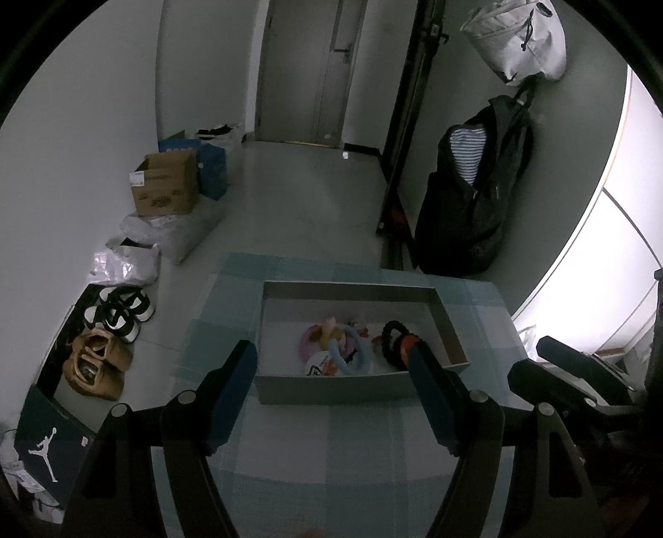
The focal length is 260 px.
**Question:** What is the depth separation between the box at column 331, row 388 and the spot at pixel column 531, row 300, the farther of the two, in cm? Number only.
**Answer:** 21.5

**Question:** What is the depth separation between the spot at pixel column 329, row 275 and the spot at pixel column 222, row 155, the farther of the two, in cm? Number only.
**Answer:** 77.0

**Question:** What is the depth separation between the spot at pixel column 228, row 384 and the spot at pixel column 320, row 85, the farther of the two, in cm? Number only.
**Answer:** 165.3

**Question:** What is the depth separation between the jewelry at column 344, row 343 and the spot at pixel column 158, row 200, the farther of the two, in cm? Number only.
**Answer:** 54.8

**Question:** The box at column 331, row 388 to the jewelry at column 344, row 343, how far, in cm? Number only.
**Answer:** 6.7

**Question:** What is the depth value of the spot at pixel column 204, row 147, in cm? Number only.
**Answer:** 97.1

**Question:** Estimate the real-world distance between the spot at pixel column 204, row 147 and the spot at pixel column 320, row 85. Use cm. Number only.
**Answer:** 140.6

